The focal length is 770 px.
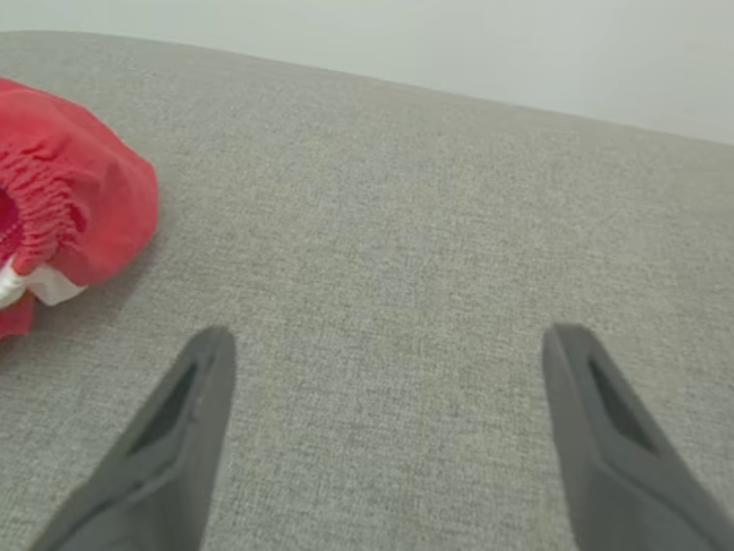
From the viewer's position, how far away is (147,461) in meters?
0.08

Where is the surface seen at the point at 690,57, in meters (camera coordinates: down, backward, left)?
(-0.168, -0.595, -0.249)

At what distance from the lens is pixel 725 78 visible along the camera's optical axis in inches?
23.59

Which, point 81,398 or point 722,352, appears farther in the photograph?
point 722,352

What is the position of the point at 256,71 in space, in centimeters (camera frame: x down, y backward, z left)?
(-11.6, -44.7, 6.3)

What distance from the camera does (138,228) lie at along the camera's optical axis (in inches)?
9.61

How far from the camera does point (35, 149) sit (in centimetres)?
19.7

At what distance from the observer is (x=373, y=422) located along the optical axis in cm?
22.0

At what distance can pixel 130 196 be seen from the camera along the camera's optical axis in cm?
23.8

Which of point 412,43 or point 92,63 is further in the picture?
point 412,43

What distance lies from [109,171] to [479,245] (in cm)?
13.9

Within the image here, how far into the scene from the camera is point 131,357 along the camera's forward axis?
9.11 inches

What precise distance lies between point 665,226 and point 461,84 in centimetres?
33.8

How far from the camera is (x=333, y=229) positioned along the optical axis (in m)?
0.29

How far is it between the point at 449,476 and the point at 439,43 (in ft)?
1.56

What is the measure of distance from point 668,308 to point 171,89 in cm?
27.0

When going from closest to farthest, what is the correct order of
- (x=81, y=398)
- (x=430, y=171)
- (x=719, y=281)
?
(x=81, y=398) → (x=719, y=281) → (x=430, y=171)

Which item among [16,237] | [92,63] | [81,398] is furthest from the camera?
[92,63]

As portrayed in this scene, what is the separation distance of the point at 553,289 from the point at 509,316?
0.03 metres

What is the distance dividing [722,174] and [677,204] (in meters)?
0.06

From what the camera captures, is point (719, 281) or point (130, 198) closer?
point (130, 198)

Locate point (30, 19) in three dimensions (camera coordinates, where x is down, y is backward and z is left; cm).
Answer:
(-21.4, -65.4, 28.1)

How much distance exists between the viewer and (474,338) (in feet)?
0.82
